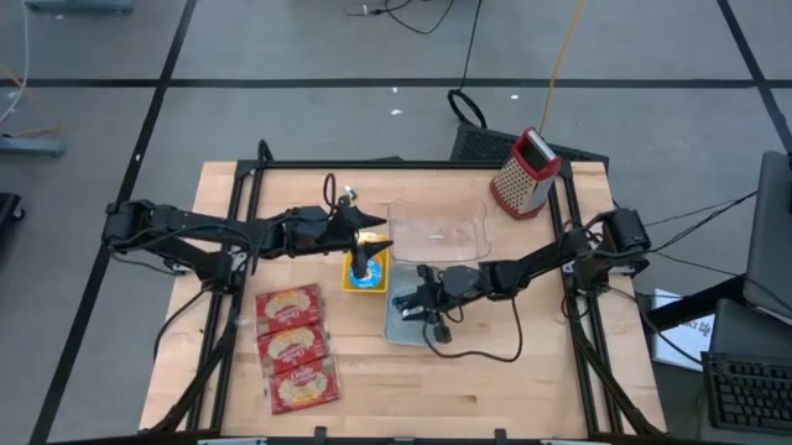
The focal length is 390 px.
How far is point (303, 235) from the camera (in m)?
0.708
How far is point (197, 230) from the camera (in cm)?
70.0
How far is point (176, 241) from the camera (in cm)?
80.2
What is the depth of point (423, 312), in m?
0.859
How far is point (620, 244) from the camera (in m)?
0.674
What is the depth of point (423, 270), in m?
0.898
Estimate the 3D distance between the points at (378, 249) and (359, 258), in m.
0.068
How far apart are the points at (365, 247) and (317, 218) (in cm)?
13.0
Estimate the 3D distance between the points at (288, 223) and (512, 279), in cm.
45.0
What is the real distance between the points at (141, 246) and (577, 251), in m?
0.762
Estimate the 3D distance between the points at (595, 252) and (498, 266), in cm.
20.0
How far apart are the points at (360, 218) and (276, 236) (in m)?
0.181
